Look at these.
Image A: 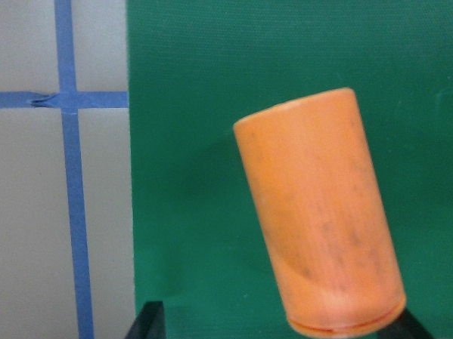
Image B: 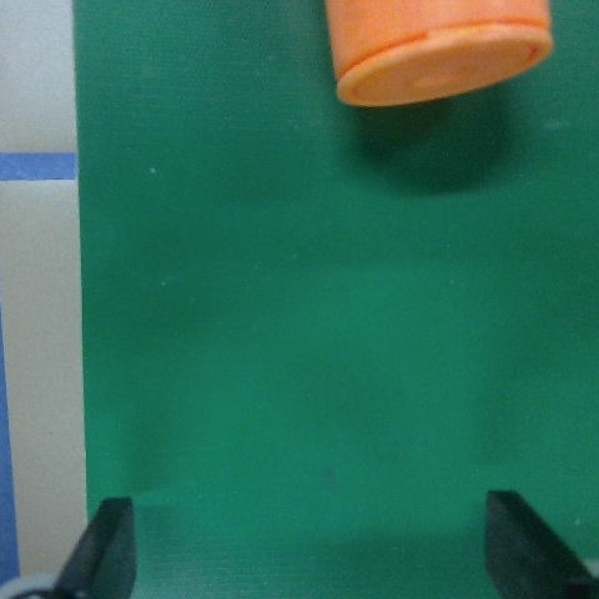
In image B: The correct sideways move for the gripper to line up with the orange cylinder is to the right.
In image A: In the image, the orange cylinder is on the right.
